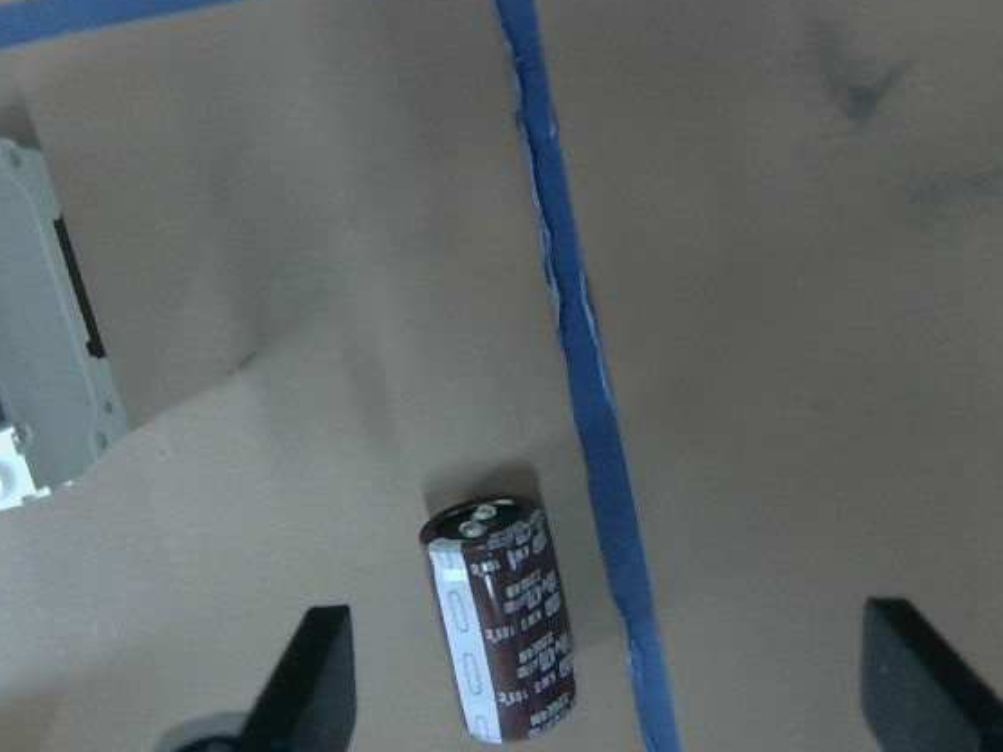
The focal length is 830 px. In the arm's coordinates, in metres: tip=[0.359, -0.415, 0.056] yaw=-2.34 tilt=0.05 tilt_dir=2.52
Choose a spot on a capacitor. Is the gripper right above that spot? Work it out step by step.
Capacitor: at (487, 545)
Spot straight below the gripper: (581, 509)
Offset right in the picture ≈ -0.023 m
Offset up in the picture ≈ 0.002 m
Picture right, in the arm's axes = (cos(yaw), sin(yaw)) = (cos(-2.34), sin(-2.34)) = (-0.696, -0.718)
Picture up, in the arm's axes = (-sin(yaw), cos(yaw)) = (0.718, -0.696)
Move = offset right × picture right + offset up × picture up = -0.023 × (-0.696, -0.718) + 0.002 × (0.718, -0.696) = (0.017, 0.015) m
Target = tip + move = (0.359, -0.415) + (0.017, 0.015) = (0.376, -0.400) m
Distance to move = √(0.017² + 0.015²) = 0.023 m
Lined up (within 0.02 m)? 0.023 ≥ 0.02, so no
